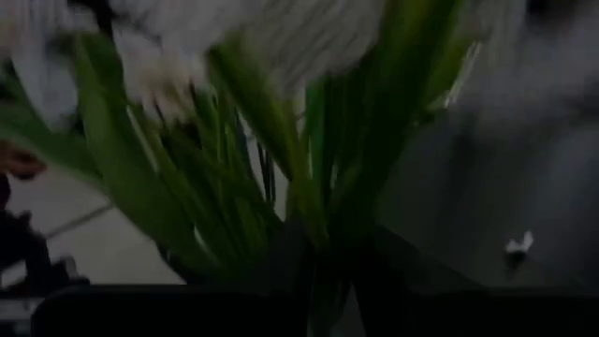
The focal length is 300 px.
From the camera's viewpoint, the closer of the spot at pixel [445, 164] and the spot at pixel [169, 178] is the spot at pixel [169, 178].
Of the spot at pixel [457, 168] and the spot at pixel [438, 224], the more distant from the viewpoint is the spot at pixel [457, 168].
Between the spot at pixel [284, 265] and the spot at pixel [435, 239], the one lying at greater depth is the spot at pixel [435, 239].
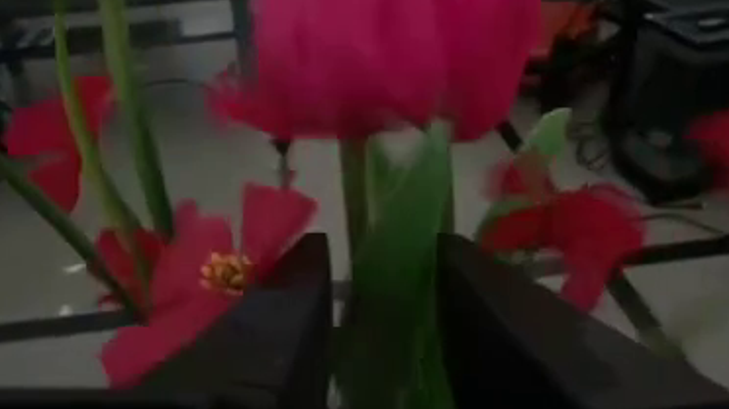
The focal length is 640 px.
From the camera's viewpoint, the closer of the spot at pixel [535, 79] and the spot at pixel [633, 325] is the spot at pixel [633, 325].
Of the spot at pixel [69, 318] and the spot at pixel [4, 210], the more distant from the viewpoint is the spot at pixel [4, 210].
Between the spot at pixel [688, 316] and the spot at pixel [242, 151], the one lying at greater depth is the spot at pixel [242, 151].
